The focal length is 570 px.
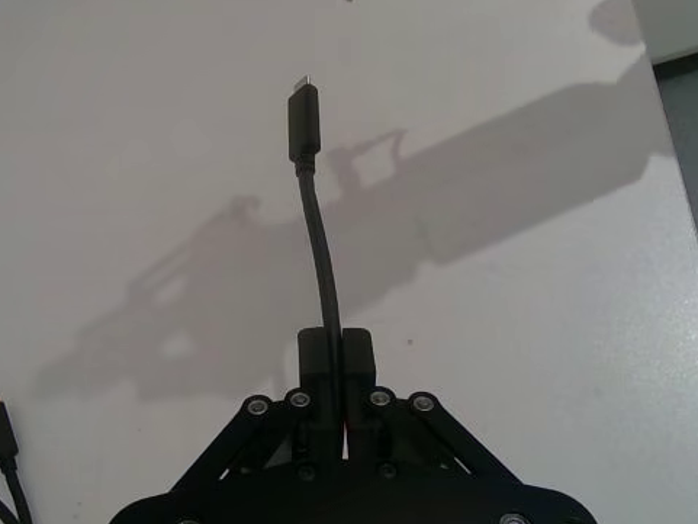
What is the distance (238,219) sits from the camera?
0.320m

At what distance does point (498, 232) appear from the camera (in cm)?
26.4

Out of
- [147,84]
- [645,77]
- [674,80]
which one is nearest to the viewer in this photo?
[645,77]

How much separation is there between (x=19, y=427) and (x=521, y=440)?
252mm

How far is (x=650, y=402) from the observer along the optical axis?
0.213 m

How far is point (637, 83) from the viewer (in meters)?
0.282

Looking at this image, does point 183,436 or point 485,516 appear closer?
point 485,516

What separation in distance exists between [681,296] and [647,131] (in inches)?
3.28

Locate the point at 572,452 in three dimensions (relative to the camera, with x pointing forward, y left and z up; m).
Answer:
(0.212, -0.082, -0.070)

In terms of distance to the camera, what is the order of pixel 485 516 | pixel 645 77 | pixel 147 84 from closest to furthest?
pixel 485 516 < pixel 645 77 < pixel 147 84

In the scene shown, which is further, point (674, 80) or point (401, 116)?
point (674, 80)

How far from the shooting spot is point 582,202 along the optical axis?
0.849 ft

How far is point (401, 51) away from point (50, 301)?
0.256 metres

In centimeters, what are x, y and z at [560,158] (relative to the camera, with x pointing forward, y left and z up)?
(27.3, -9.8, 4.8)

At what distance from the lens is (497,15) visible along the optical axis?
1.096 feet

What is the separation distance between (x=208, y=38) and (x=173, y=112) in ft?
0.217

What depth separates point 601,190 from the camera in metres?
0.259

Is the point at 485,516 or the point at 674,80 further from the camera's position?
the point at 674,80

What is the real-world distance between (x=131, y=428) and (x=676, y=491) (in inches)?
9.13

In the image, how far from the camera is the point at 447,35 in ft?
1.105

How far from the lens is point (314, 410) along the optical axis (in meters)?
0.150

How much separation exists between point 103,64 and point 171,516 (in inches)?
16.58

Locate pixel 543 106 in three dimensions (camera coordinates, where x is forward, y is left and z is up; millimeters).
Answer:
(291, -96, 77)
